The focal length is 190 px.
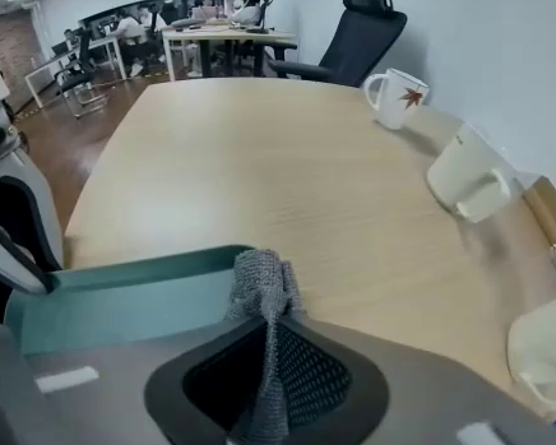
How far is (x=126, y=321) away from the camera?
10.4 cm

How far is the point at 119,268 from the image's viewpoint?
111 millimetres

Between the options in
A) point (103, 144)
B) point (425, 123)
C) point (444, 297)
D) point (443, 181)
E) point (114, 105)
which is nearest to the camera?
point (444, 297)

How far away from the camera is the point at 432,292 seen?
142mm

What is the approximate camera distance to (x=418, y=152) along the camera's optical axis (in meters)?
0.27

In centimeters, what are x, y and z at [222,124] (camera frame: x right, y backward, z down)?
(-7.6, -24.1, -13.5)

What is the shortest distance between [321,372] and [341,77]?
1063mm

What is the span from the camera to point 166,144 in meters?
0.21

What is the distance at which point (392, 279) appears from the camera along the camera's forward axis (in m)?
0.15

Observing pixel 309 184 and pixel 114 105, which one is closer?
pixel 309 184

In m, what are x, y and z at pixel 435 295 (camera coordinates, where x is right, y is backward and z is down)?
(0.144, -0.141, 0.066)

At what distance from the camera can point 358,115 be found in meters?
0.31

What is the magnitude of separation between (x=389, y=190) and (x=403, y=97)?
18.1cm

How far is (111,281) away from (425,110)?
2.442 ft

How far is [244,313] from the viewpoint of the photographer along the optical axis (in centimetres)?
11.3

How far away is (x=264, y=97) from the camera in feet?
0.99

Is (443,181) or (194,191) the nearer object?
(194,191)

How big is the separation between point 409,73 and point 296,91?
78.6 cm

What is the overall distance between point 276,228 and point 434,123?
53.9cm

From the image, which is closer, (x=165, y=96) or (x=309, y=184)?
(x=309, y=184)

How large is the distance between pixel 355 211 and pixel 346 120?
198 millimetres

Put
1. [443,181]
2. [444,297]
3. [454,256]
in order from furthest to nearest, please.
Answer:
[443,181], [454,256], [444,297]

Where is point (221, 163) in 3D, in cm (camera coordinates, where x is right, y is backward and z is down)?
(-6.1, -19.7, -6.3)
